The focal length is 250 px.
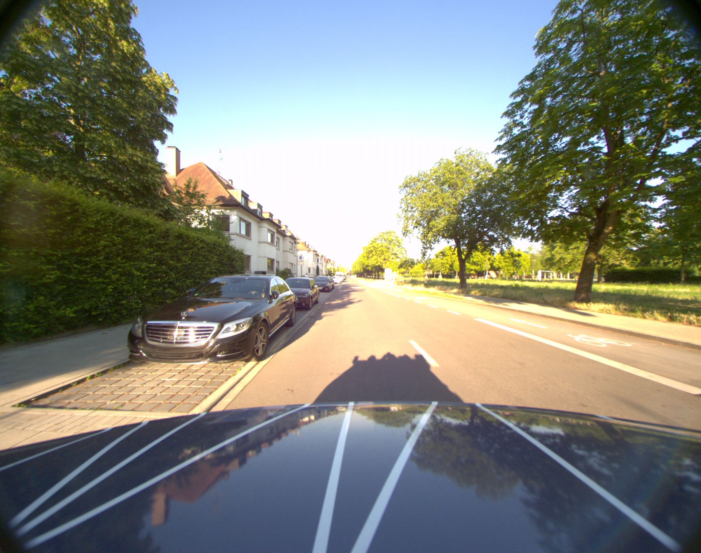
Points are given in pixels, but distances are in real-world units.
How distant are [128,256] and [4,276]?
227 cm

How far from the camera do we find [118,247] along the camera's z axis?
236 inches

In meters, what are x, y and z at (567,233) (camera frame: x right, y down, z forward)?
(9.09, -1.92, 10.36)

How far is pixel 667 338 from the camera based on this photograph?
5.38 metres

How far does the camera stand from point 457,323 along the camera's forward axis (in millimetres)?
7828

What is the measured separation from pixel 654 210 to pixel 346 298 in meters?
14.7

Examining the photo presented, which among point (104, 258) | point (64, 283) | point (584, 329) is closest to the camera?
point (64, 283)

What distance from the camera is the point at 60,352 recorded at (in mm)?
4725

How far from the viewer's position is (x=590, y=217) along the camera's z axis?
10.0 metres

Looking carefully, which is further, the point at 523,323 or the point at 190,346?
the point at 523,323

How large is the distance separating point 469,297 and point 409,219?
294 inches

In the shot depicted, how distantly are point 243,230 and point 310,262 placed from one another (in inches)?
1165

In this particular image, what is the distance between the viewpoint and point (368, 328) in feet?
24.4

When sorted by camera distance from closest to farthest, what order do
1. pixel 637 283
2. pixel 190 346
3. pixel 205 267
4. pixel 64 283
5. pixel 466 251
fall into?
pixel 190 346 → pixel 64 283 → pixel 205 267 → pixel 466 251 → pixel 637 283

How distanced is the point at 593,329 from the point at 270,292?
8.13 m

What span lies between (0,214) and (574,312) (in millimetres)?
14853

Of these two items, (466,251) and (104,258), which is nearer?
(104,258)

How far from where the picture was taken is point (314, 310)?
37.8 ft

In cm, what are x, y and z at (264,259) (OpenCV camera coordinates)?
(-877, -199, 2463)

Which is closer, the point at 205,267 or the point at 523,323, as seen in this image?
the point at 523,323

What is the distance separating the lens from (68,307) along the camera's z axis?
17.1 feet

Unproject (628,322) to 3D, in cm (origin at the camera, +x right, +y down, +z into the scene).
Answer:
(793, 125, 705)

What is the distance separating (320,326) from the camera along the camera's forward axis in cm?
801
